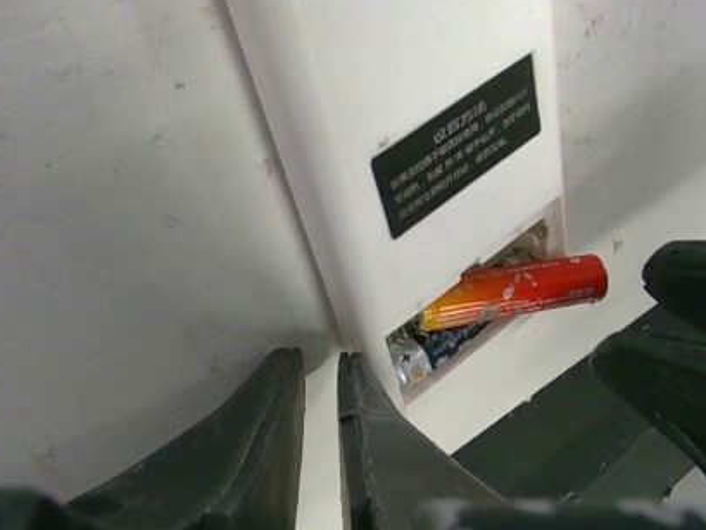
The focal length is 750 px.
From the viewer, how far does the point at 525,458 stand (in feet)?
0.774

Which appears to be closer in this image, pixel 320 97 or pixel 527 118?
pixel 320 97

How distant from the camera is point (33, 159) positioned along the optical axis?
0.339 feet

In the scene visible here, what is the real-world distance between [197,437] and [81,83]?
2.00 inches

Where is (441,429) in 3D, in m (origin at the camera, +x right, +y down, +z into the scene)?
(0.023, 0.044, 0.199)

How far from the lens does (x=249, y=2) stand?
0.327 ft

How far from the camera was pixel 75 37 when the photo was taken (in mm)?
100

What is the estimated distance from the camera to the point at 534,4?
12.5cm

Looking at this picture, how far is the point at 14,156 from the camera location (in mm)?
102

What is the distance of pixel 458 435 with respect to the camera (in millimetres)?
206

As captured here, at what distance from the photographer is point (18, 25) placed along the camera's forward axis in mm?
95

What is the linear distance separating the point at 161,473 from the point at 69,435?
52mm

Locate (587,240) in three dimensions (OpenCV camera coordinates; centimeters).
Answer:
(6.3, -0.6, 20.3)

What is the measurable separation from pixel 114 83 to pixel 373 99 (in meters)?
0.037

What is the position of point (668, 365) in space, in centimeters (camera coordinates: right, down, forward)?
(5.6, 1.8, 13.2)

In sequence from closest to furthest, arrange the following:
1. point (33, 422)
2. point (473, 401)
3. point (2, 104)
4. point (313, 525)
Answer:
point (2, 104)
point (33, 422)
point (313, 525)
point (473, 401)

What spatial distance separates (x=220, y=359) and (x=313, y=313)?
21mm

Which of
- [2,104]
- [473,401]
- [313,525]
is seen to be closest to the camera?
[2,104]

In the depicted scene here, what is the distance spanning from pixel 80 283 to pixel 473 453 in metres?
0.136

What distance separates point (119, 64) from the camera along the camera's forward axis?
0.105 meters

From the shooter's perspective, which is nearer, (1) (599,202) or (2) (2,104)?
(2) (2,104)

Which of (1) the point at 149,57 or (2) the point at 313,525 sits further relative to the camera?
(2) the point at 313,525

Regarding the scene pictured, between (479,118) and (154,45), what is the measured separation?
5.5cm
